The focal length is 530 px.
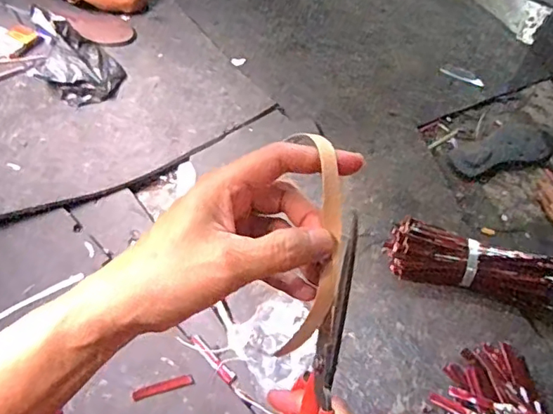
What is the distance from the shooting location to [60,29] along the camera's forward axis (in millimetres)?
1094

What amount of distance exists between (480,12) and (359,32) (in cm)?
33.5

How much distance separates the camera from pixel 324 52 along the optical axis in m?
1.162

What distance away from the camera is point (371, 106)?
107.4 centimetres

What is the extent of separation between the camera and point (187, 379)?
737 millimetres

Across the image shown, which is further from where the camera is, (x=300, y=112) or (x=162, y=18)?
(x=162, y=18)

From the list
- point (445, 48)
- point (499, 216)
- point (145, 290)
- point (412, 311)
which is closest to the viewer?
point (145, 290)

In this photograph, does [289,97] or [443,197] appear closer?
[443,197]

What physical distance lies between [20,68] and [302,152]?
3.270 feet

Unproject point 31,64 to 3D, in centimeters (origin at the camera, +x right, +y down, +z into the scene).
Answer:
(-50.2, -29.1, 108.6)

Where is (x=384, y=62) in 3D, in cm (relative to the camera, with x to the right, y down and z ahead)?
(23.6, -31.7, 116.6)

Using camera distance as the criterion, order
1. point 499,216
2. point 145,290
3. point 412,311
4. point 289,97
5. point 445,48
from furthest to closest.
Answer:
point 445,48 → point 289,97 → point 499,216 → point 412,311 → point 145,290

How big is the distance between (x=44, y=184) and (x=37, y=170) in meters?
0.044

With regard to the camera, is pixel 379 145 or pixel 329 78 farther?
pixel 329 78

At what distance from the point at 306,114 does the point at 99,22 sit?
1.897ft

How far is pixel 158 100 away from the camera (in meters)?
1.085

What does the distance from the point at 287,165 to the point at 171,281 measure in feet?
0.305

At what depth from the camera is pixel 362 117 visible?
104.9 cm

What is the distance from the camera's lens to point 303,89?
3.580ft

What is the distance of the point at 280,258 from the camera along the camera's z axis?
0.276 meters

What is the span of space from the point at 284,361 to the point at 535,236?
1.635 feet

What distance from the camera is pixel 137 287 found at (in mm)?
275

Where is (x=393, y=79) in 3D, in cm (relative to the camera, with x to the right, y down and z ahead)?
(25.0, -27.3, 113.5)
